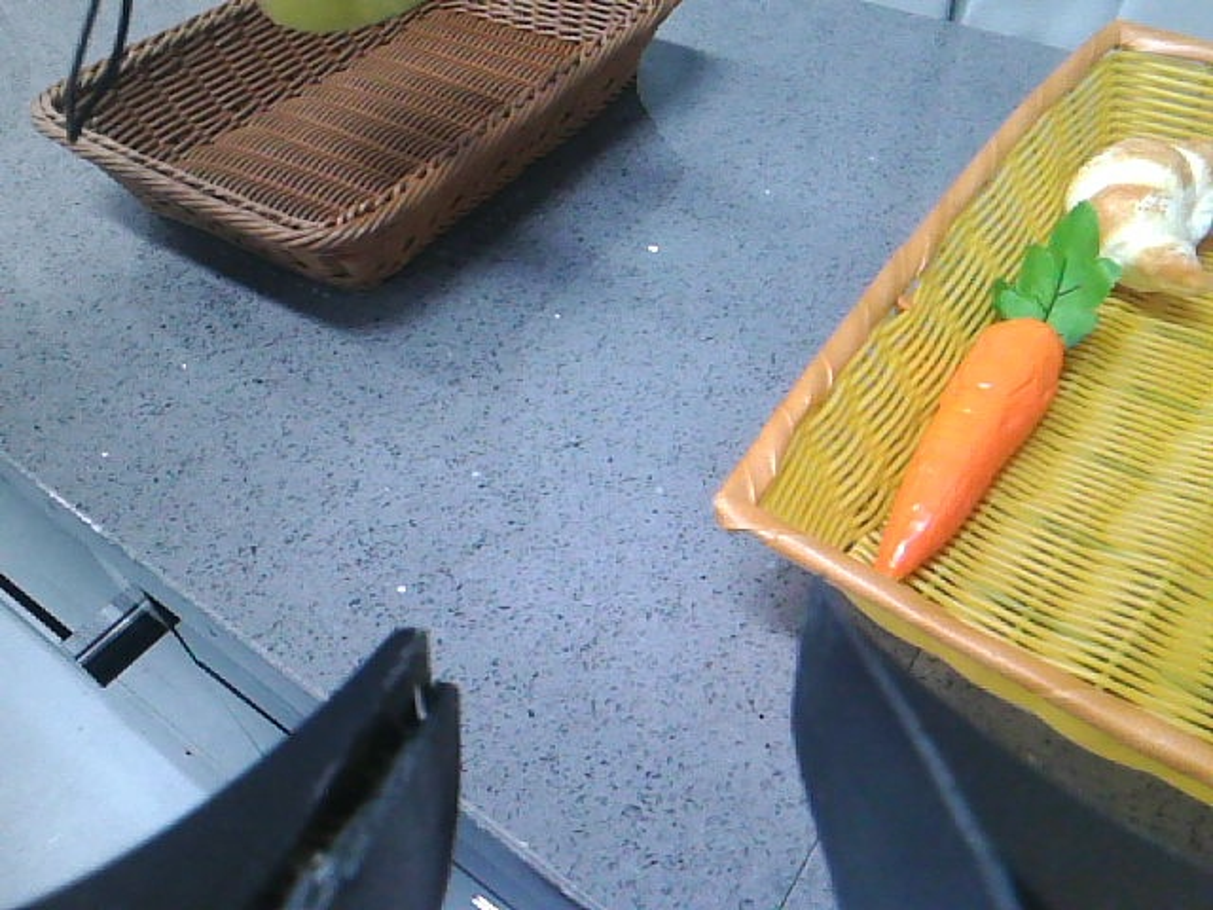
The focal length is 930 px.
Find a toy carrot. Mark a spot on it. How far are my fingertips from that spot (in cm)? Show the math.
Where the fingertips would meet: at (624, 689), depth ≈ 11.7 cm
Toy carrot: at (999, 389), depth ≈ 37.2 cm
Forward = object depth - fingertip depth = 37.2 - 11.7 = 25.5 cm
Right of the fingertips ≈ 15.5 cm
Down from the fingertips ≈ -4.9 cm
Total distance = √(forward² + right² + down²) = √(25.5² + 15.5² + (-4.9)²) = 30.2 cm
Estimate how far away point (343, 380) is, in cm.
44.9
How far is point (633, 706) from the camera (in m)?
0.331
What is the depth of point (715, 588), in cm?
36.3
